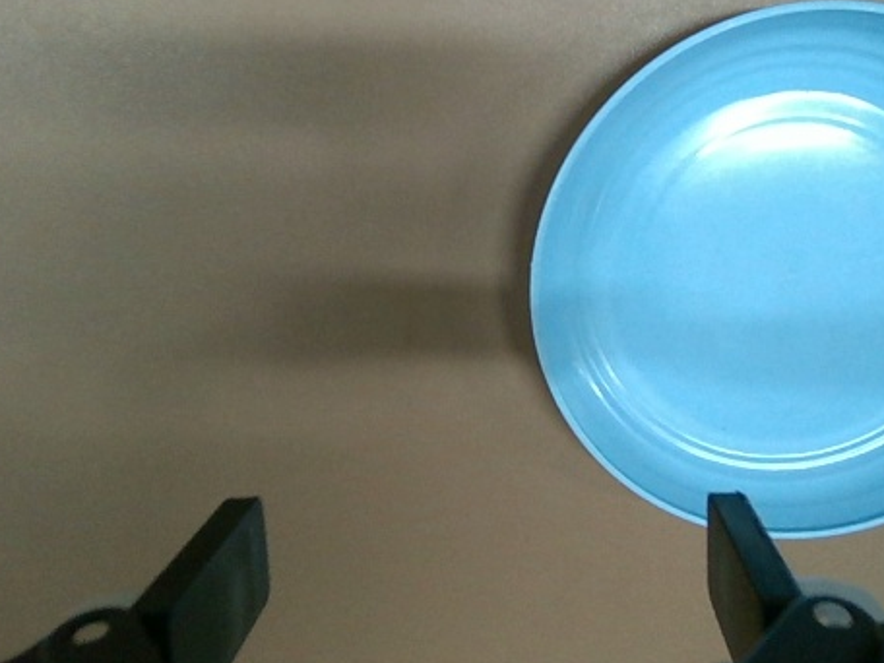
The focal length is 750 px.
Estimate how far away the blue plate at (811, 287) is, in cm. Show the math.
Actual size: about 19.5 cm
Opposite edges: (813, 2), (813, 534)
Apparent size = 534 - 2 = 532 px
Depth = focal length * actual size / apparent size = 750 * 19.5 / 532 = 27.5 cm
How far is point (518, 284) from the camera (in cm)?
28.7
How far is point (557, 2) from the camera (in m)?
0.264
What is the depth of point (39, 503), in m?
0.309
